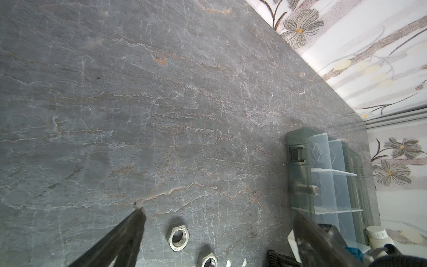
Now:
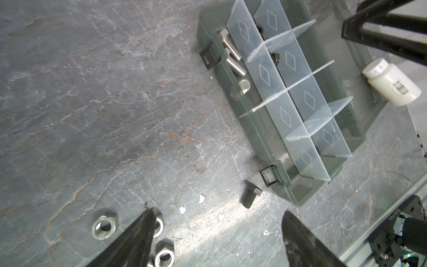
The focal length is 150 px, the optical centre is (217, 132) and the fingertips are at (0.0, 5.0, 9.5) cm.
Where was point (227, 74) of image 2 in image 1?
[302, 174]
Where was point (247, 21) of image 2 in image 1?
[324, 149]
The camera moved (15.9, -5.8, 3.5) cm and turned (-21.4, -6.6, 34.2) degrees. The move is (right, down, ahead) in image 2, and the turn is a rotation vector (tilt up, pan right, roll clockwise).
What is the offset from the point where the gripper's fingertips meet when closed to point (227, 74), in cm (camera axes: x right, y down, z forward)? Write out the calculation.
In image 1: (302, 174)
Lens distortion: small
Corrected for the turn = (302, 174) rotated by (21.4, 6.6, -34.2) degrees = (322, 55)
Parallax in x = 322 - 227 = 95 px
Pixels from centre = 322 - 217 = 105 px
Depth = (focal length * move right - pixels from centre * move ahead) / parallax = (150 * 15.9 - 105 * 3.5) / 95 = (2385 - 367.5) / 95 = 2017.5 / 95 = 21.2 cm
Right of the camera ~ 1.5 cm
Down from the camera ~ -7.6 cm
Offset = (right, down, depth) - fingertips = (1.5, -7.6, 21.2) - (0.0, 5.0, 9.5) = (1.5, -12.6, 11.7) cm
Is that point where the fingertips would close? no
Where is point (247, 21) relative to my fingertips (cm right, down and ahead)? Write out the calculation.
In image 1: (324, 149)
Lens distortion: small
Corrected for the turn = (324, 149) rotated by (21.4, 6.6, -34.2) degrees = (337, 9)
Parallax in x = 337 - 247 = 90 px
Pixels from centre = 337 - 217 = 120 px
Depth = (focal length * move right - pixels from centre * move ahead) / parallax = (150 * 15.9 - 120 * 3.5) / 90 = (2385 - 420) / 90 = 1965 / 90 = 21.8 cm
Right of the camera ~ 4.4 cm
Down from the camera ~ -15.2 cm
Offset = (right, down, depth) - fingertips = (4.4, -15.2, 21.8) - (0.0, 5.0, 9.5) = (4.4, -20.2, 12.3) cm
Is that point where the fingertips would close? no
